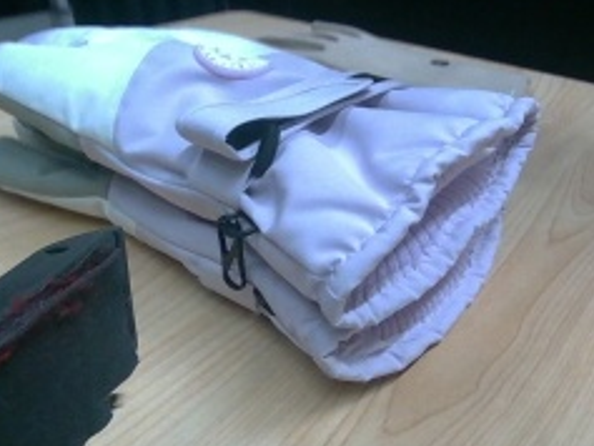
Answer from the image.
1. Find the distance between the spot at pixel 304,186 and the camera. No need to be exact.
about 6 inches
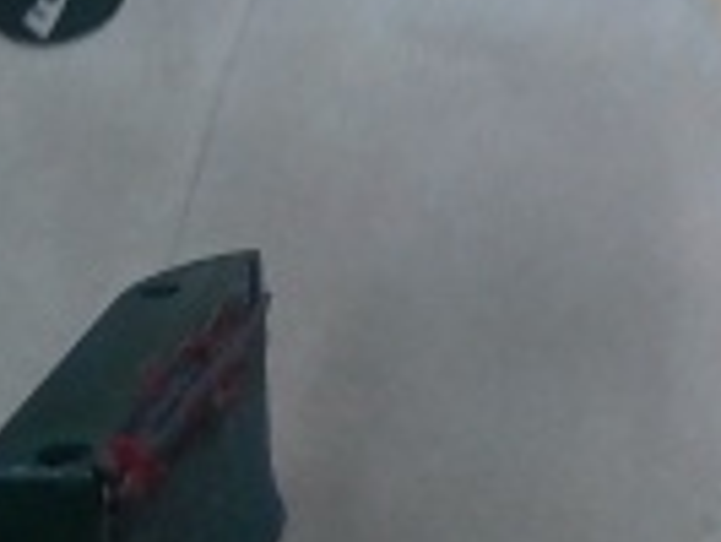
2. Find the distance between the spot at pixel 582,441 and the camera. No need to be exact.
about 4 inches
